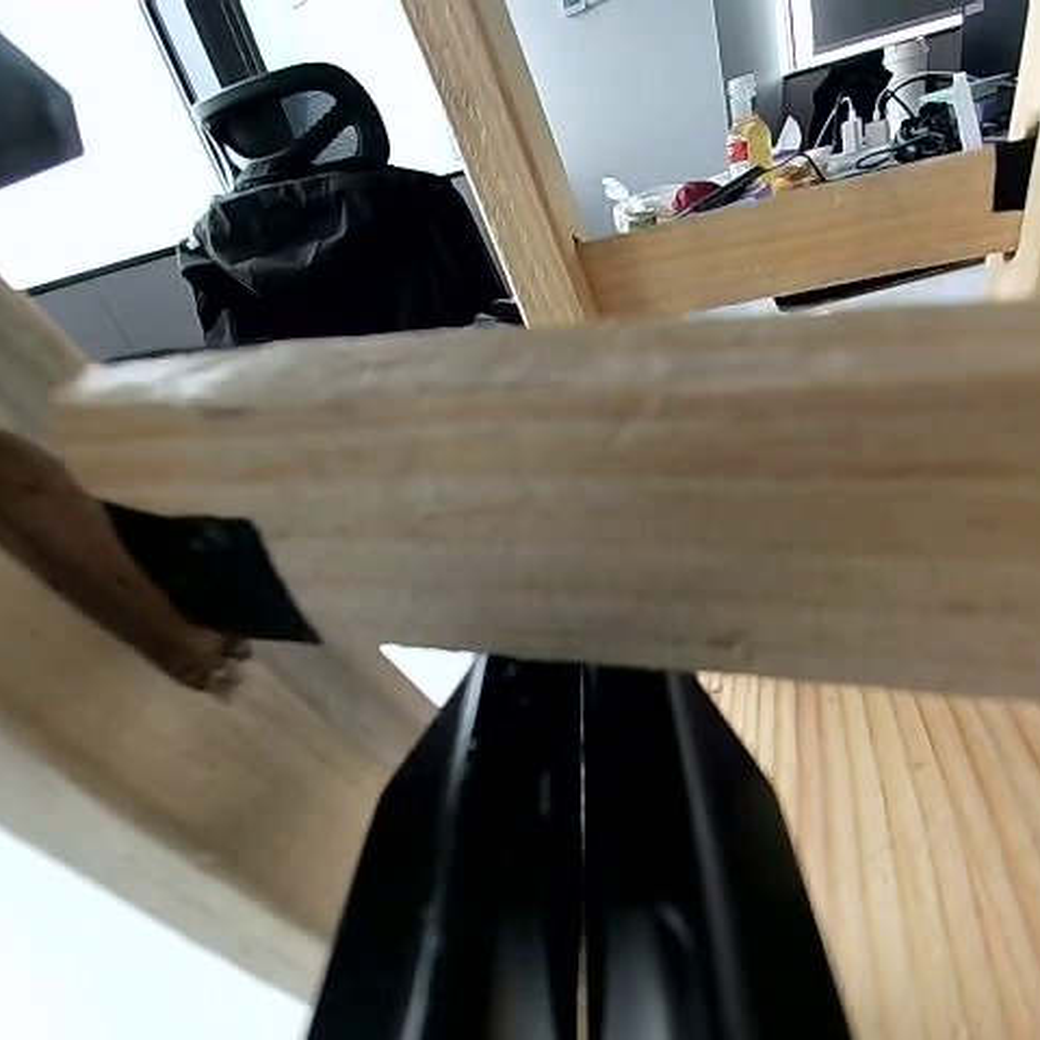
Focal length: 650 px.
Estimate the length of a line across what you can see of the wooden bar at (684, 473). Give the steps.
Real span ≈ 3.1 cm
Edge pixels: (684, 323), (684, 666)
Span in the image = 666 - 323 = 343 px
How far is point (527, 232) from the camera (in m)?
0.191
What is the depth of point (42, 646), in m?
0.074
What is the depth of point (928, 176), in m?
0.171
